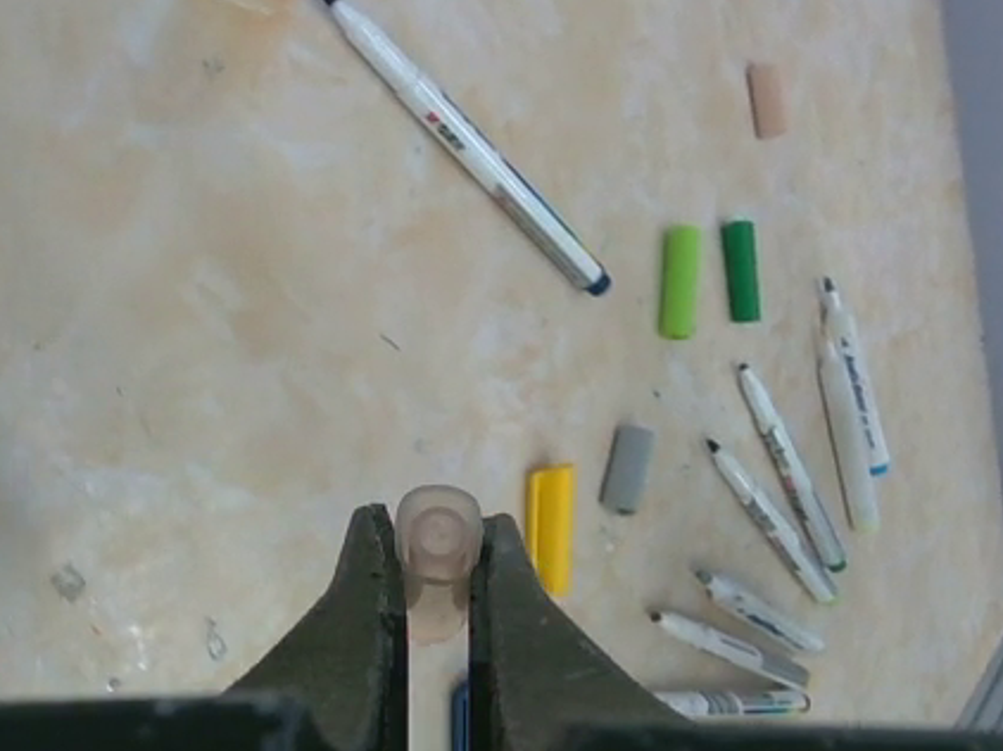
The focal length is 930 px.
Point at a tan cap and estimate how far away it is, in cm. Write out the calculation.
Position in the image: (766, 98)
Opposite edges: (761, 66), (772, 136)
Apparent span = √((772 - 761)² + (136 - 66)²) = 71 px
True span ≈ 3.1 cm
Depth = focal length × true span / apparent span = 930 × 3.1 / 71 = 40.6 cm
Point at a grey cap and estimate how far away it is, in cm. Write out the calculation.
Position in the image: (628, 466)
Opposite edges: (616, 514), (637, 426)
Apparent span = √((637 - 616)² + (514 - 426)²) = 90 px
True span ≈ 3.2 cm
Depth = focal length × true span / apparent span = 930 × 3.2 / 90 = 33.1 cm
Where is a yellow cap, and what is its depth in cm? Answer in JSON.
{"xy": [547, 531], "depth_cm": 29.1}
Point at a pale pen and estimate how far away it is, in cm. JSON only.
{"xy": [436, 538], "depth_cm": 12.6}
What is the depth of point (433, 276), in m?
0.267
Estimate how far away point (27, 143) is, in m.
0.188
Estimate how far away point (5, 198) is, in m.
0.185
